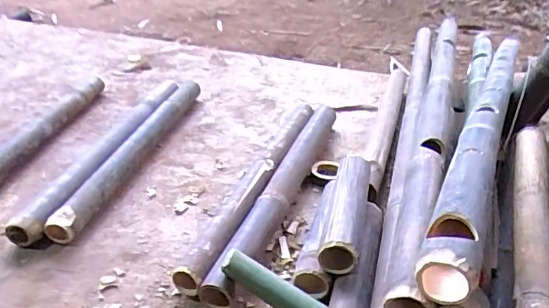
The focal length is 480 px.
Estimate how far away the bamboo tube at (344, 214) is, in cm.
79.5
